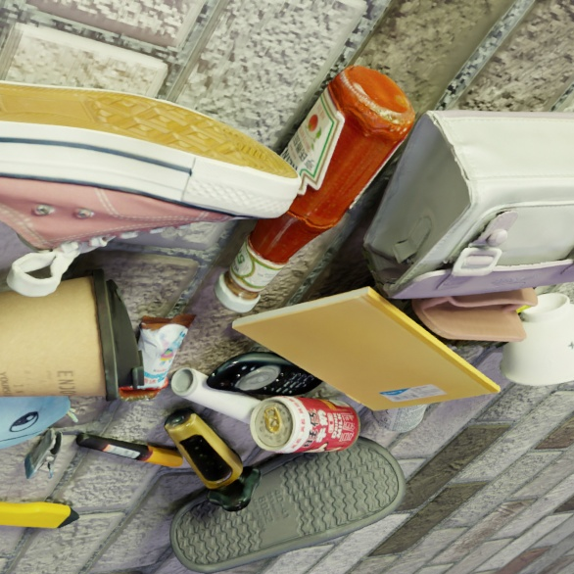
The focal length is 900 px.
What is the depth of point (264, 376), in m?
0.809
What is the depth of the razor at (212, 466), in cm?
88.7
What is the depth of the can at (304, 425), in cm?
88.3
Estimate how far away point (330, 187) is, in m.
0.594
